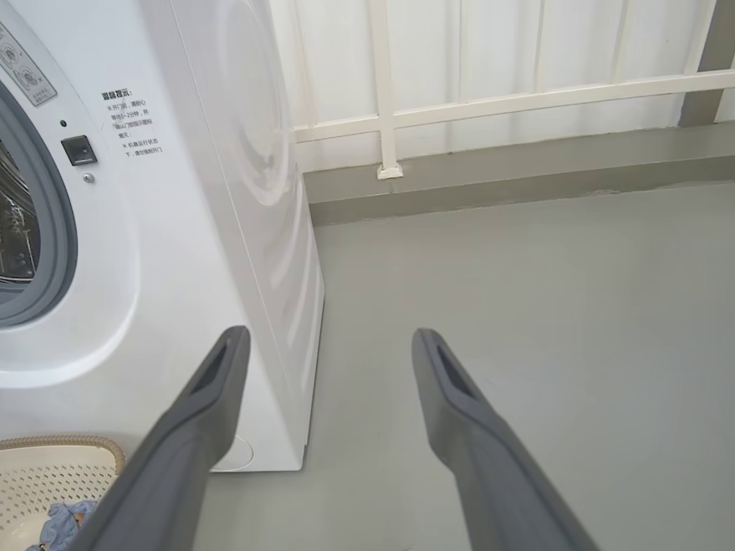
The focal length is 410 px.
**Question:** I'd like the distance from the camera to the spot at pixel column 300, row 118. [m] Digits only.
**Answer:** 1.065

**Question:** Compute the norm of the vector from the white railing at column 535, row 98 to the low kerb at column 535, row 189. [m] Digits only.
**Answer:** 0.230

**Question:** What's the camera depth reading for the low kerb at column 535, row 189? [m] Digits only.
**Answer:** 1.070

**Question:** what depth is the white railing at column 535, row 98 at
[m] Digits only.
**Answer:** 1.069

